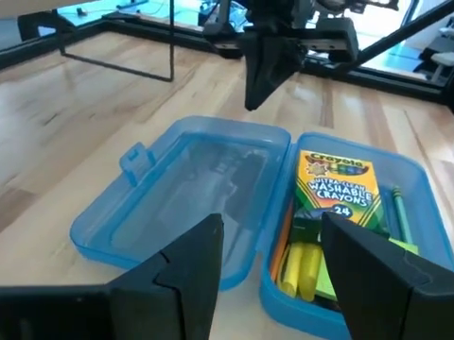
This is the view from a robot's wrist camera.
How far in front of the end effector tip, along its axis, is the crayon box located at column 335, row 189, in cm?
14.1 centimeters
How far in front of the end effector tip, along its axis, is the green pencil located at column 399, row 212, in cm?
18.3 centimeters
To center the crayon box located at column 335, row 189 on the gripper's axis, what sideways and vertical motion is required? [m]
0.067 meters to the right / 0.045 meters down
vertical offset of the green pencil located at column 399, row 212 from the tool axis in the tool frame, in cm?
8.9 centimeters down
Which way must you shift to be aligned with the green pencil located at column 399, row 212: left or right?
right
